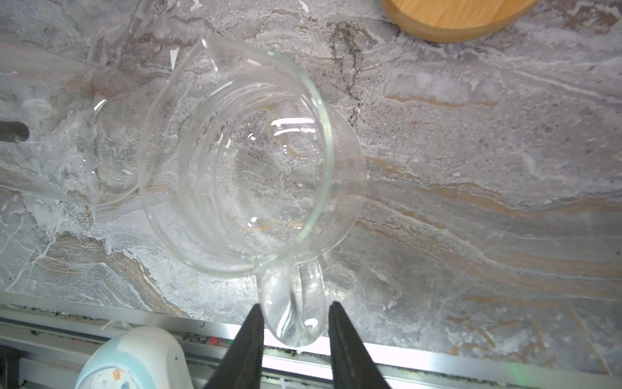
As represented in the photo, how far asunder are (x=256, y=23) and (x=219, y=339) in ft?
0.821

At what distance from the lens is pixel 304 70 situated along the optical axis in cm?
16.8

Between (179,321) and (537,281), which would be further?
(179,321)

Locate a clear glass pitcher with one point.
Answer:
(208,202)

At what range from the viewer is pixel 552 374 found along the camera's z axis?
0.416 feet

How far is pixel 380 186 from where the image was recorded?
15.3cm

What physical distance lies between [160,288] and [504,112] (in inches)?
11.53

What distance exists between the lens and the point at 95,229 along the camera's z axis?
0.221 metres

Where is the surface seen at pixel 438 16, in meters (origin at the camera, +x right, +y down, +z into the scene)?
(0.081, -0.093, 0.123)

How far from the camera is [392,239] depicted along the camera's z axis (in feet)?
0.492

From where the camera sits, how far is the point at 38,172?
246 mm

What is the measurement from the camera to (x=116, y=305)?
0.694ft

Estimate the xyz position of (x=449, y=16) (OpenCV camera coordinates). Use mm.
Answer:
(86, -91, 122)

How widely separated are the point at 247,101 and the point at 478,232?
0.610 feet

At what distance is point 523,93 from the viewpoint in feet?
0.437

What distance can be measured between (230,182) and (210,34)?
0.409 ft

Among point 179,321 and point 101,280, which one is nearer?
point 179,321

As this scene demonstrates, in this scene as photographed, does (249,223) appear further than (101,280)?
No
